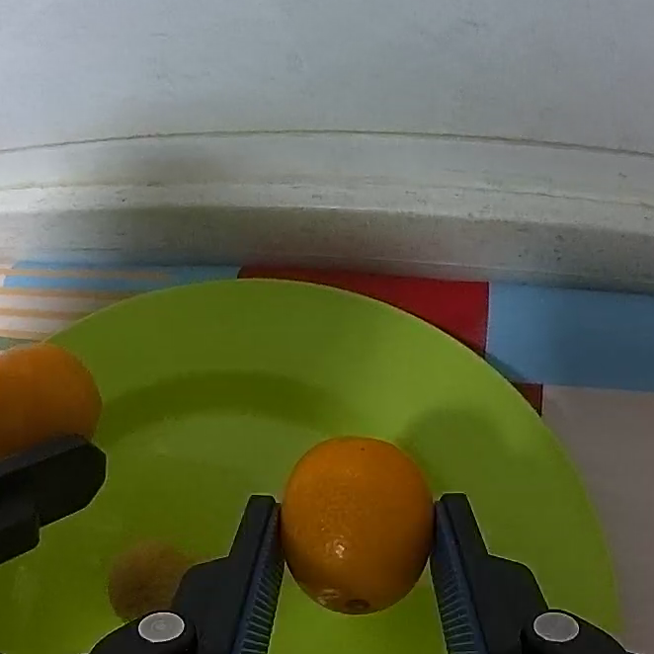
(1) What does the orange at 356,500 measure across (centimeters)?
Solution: 2.8 cm
